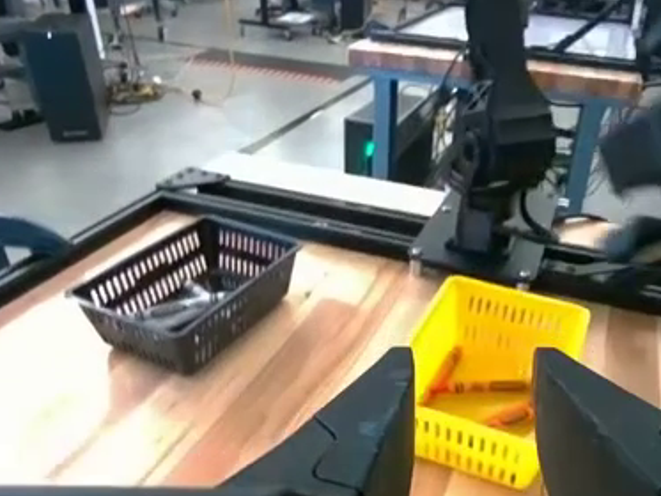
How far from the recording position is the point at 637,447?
60 millimetres

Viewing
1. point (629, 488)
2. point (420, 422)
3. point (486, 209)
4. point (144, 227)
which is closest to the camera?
point (629, 488)

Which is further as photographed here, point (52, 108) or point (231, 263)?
point (52, 108)

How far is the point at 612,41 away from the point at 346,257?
1415 millimetres

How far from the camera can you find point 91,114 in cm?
351.9

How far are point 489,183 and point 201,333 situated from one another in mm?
278

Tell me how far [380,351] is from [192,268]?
0.647ft

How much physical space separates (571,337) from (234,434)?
0.25 meters

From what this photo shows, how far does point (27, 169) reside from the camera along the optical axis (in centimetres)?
318.6

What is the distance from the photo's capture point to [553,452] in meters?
0.08

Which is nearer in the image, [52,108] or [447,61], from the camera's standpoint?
[447,61]

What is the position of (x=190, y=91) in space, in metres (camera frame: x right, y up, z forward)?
(-0.973, 1.115, 4.380)

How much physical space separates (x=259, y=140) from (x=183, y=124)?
22.61 inches

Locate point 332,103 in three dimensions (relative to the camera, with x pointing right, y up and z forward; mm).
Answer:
(29, 1005, 4119)

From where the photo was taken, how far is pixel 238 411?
41.3 centimetres

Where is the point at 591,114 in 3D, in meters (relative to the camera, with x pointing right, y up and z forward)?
(0.661, 0.343, 1.389)

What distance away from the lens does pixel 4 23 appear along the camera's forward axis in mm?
3367

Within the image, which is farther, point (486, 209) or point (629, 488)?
point (486, 209)

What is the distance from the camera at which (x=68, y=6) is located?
4087mm

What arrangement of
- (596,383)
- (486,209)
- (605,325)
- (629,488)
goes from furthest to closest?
(486,209) > (605,325) > (596,383) > (629,488)

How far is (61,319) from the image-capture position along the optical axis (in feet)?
1.70

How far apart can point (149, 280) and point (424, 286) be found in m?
0.24

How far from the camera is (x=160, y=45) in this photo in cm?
543.9
